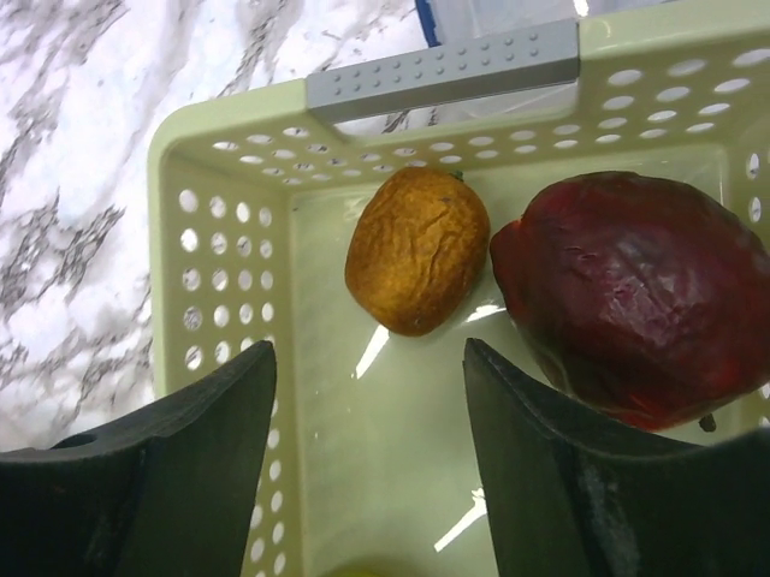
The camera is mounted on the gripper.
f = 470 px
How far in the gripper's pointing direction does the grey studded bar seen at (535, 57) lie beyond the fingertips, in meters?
0.044 m or so.
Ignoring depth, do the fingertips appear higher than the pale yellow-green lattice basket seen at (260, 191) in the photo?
No.
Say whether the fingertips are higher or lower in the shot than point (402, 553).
The fingertips are higher in the shot.
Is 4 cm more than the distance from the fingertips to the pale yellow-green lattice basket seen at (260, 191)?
no
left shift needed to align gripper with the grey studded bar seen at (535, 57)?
no
